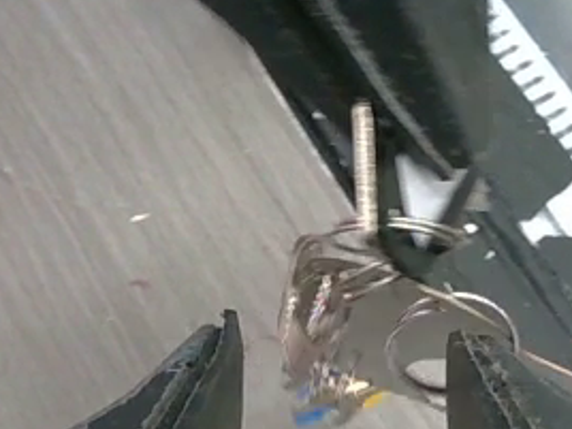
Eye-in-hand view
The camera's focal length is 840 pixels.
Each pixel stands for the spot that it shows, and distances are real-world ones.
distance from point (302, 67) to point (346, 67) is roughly 0.2 in
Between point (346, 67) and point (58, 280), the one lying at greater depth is point (58, 280).
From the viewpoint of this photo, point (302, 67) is 4.0 in away.
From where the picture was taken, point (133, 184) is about 17.5 in away.
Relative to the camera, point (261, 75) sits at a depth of 18.1 in.
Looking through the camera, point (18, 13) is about 18.9 in away.
